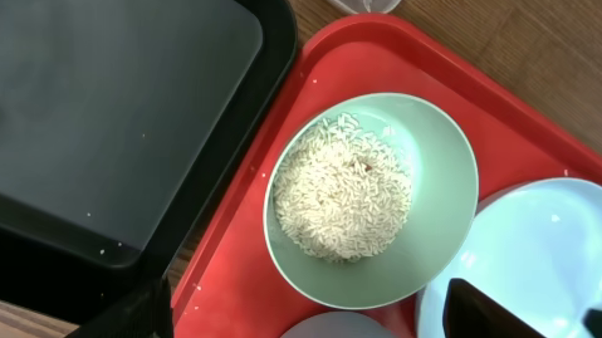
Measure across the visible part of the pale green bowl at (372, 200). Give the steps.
True span ≈ 11.9 cm
Edge pixels: (288, 282), (452, 118)
Apparent span = √((452 − 288)² + (282 − 118)²) = 232 px
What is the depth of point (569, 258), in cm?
31.5
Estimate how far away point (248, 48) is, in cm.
21.9
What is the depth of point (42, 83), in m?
0.20
